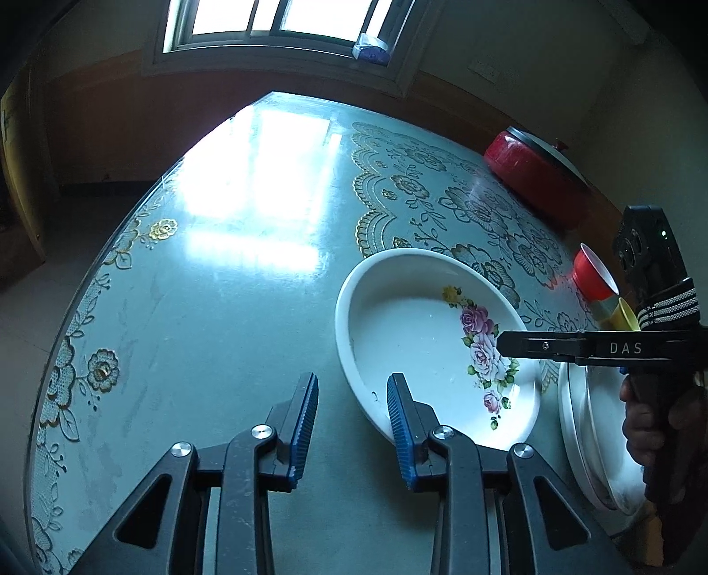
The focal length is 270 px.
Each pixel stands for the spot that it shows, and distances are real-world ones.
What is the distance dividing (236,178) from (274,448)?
0.881 feet

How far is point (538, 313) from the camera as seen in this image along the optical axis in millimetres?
261

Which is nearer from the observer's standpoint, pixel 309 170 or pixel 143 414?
pixel 143 414

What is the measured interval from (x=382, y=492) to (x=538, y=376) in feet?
0.45

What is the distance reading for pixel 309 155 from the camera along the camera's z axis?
1.041ft

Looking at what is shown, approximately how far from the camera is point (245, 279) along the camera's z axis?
0.579 ft

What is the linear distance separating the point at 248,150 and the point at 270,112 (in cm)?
21.7

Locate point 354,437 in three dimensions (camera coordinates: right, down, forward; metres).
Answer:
(0.001, 0.070, 0.137)

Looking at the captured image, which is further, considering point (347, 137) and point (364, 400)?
point (347, 137)

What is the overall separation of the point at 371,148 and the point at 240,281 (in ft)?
1.12

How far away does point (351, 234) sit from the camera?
237 millimetres

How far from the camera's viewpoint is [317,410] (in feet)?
0.46

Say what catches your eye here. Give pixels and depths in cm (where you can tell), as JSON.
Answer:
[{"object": "lid", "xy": [550, 150], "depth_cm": 43.7}, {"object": "red cup", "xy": [593, 274]}]

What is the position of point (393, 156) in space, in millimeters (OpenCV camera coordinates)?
(68, -252, 397)

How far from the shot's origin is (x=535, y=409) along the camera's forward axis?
14.3 cm

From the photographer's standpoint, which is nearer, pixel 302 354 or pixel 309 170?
pixel 302 354

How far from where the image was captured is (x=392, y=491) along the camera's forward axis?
123 millimetres

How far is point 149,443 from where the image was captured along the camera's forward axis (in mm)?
99
